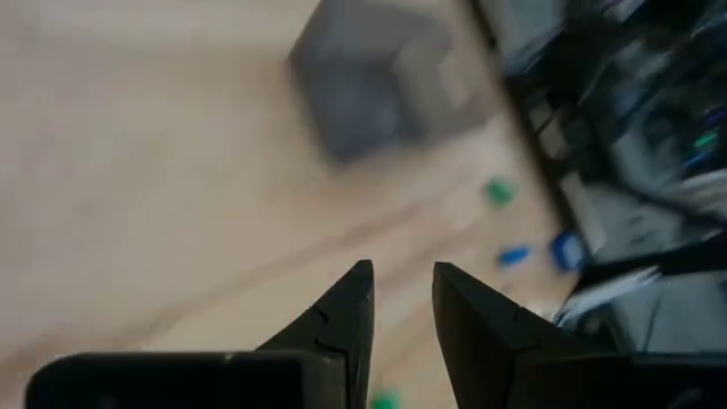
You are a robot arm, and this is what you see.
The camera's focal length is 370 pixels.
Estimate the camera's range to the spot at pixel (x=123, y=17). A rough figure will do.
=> 10 inches
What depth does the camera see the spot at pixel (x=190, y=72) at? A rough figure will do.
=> 11 inches
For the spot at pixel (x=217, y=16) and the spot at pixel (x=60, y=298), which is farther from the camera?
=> the spot at pixel (x=217, y=16)
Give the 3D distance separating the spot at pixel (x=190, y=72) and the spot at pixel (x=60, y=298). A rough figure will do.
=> 7 inches
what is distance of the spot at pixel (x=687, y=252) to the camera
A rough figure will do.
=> 22 inches
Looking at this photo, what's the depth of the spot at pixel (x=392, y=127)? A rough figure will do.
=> 16 inches
